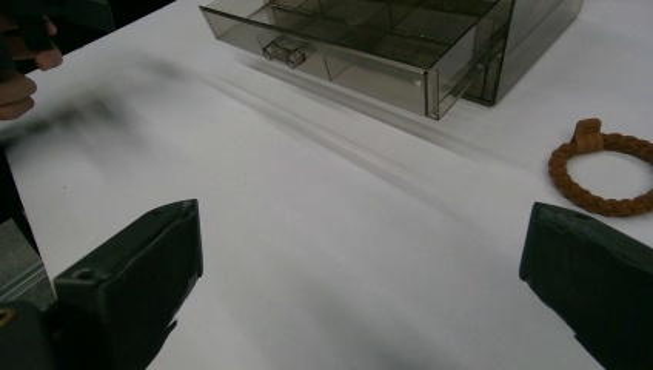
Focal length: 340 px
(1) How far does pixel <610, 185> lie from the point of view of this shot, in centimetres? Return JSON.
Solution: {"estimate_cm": 16}
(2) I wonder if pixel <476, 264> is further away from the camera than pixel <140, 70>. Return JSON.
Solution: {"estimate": false}
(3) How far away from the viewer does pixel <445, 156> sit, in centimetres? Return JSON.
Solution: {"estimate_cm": 20}
